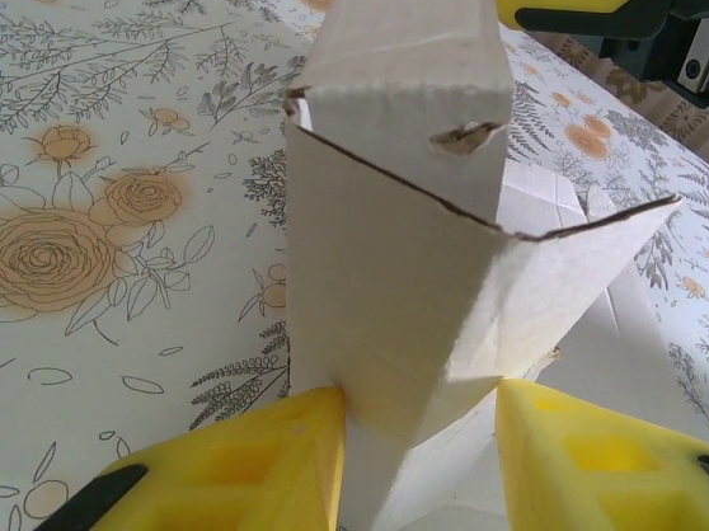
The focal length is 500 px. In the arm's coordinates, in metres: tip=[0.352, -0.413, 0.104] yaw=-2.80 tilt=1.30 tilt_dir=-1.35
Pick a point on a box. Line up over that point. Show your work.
Box: pixel (407, 252)
Where the gripper would land: (420, 408)
Offset right in the image ≈ -0.020 m
Offset up in the image ≈ -0.005 m (measured parallel to the ground, though from here the point appears above the landing spot)
Image right, in the arm's axes = (cos(yaw), sin(yaw)) = (cos(-2.80), sin(-2.80)) = (-0.942, -0.335)
Image up, in the arm's axes = (-sin(yaw), cos(yaw)) = (0.335, -0.942)
Move = offset right × image right + offset up × image up = -0.020 × (-0.942, -0.335) + (-0.005) × (0.335, -0.942) = (0.017, 0.011) m
Goal = tip + move = (0.352, -0.413) + (0.017, 0.011) = (0.369, -0.402) m
Length of the move = √(0.017² + 0.011²) = 0.02025 m
Lined up already (within 0.02 m)? 0.02025 ≥ 0.02, so no
